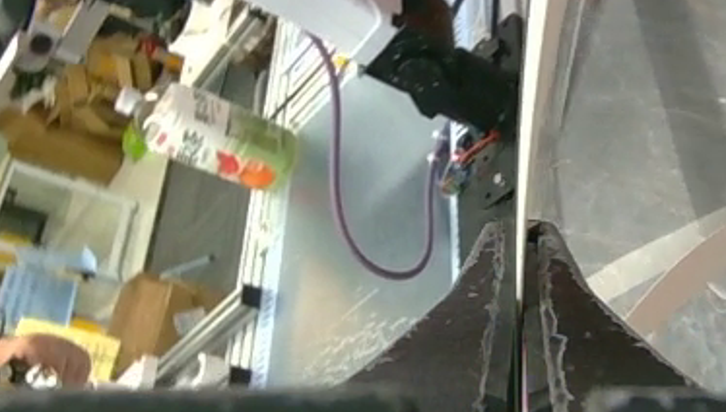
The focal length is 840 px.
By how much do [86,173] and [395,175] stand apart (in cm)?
518.4

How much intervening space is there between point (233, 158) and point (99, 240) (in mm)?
4376

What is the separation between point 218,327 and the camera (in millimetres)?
1111

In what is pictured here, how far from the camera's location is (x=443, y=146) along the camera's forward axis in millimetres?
822

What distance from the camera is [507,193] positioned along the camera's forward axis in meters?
0.699

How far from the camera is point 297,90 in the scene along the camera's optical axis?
4.120ft

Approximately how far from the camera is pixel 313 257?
1003 millimetres

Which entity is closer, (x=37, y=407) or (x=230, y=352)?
(x=37, y=407)

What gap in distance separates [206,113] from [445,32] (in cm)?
49.6

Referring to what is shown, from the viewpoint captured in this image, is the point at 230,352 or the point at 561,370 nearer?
the point at 561,370

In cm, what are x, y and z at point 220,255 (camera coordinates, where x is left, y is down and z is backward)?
(58.9, 20.6, -381.9)

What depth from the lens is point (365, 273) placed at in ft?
2.878

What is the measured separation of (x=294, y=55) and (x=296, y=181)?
281 millimetres

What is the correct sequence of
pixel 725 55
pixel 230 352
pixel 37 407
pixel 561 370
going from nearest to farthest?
1. pixel 37 407
2. pixel 561 370
3. pixel 725 55
4. pixel 230 352

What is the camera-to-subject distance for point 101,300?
386.8 centimetres

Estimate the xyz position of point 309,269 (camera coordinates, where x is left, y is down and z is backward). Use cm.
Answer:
(5.6, 7.1, -99.8)

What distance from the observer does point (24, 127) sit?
5.667 m

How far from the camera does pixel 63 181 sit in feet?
18.484

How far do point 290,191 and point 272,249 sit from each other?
8.0 cm

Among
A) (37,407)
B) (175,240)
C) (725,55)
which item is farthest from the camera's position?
(175,240)

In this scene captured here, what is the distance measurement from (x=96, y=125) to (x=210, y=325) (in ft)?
16.270

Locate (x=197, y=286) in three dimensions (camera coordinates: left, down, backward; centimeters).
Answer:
(69.7, 34.3, -390.3)
